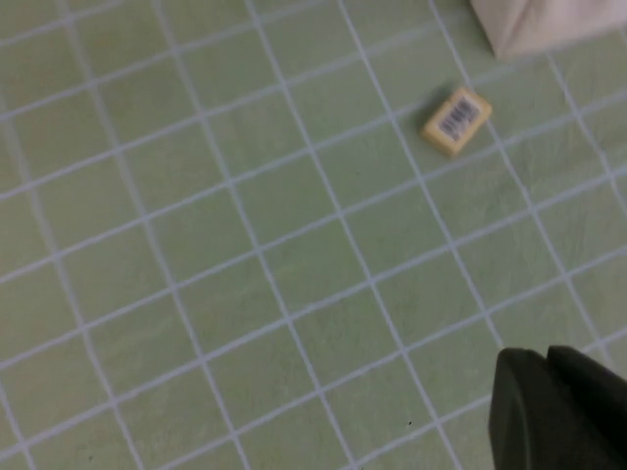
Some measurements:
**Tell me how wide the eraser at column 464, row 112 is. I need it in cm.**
2.4 cm

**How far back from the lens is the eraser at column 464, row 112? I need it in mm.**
330 mm

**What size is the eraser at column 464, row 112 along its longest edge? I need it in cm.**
3.9 cm

